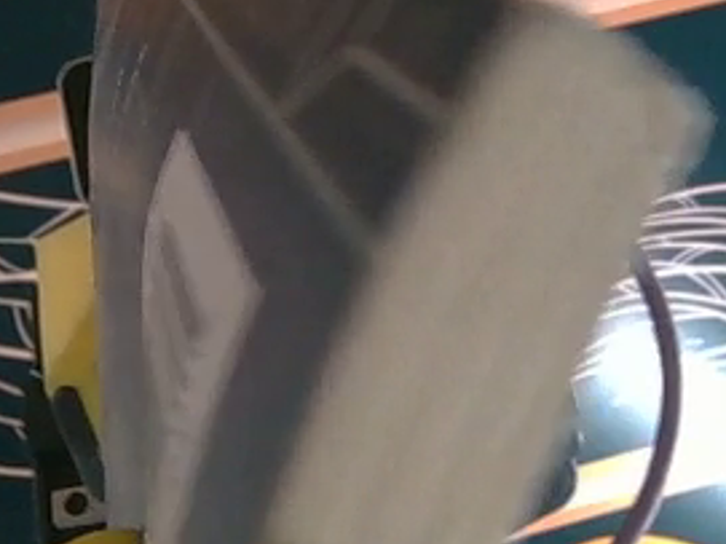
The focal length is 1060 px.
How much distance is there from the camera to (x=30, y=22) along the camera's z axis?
62.4 cm

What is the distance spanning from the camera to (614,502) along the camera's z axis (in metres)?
0.836

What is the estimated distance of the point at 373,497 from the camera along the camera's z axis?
5.4cm

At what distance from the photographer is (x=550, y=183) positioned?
0.051m

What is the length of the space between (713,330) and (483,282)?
0.805 metres

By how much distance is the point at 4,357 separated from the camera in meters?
0.671

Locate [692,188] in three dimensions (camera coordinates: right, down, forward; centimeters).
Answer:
(22.7, -5.9, 78.0)

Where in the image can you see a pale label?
(199, 261)

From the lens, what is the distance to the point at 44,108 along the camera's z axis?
64.0 centimetres

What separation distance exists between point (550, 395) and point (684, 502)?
846 mm

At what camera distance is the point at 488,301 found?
0.170 feet

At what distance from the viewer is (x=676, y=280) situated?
796 mm

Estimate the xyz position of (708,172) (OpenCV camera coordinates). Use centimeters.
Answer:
(23.8, -7.0, 78.1)
